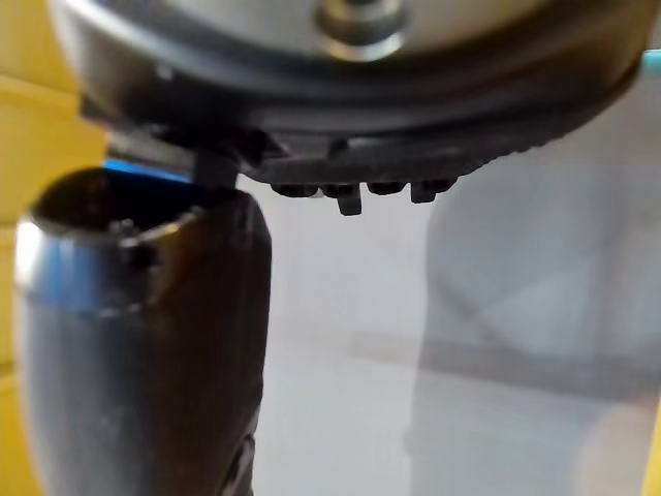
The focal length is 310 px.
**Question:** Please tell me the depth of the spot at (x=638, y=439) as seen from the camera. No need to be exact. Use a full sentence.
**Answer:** The spot at (x=638, y=439) lies at roughly 0.15m from the camera.

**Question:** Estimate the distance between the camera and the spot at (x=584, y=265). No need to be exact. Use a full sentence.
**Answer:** The z-distance from the camera to the spot at (x=584, y=265) is 0.16m.

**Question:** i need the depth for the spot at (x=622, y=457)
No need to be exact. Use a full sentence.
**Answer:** From the viewpoint of this photo, the spot at (x=622, y=457) is 0.15m away.

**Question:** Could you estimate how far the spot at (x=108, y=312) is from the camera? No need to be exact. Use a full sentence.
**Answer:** The estimated depth of the spot at (x=108, y=312) from the camera is 0.04m.

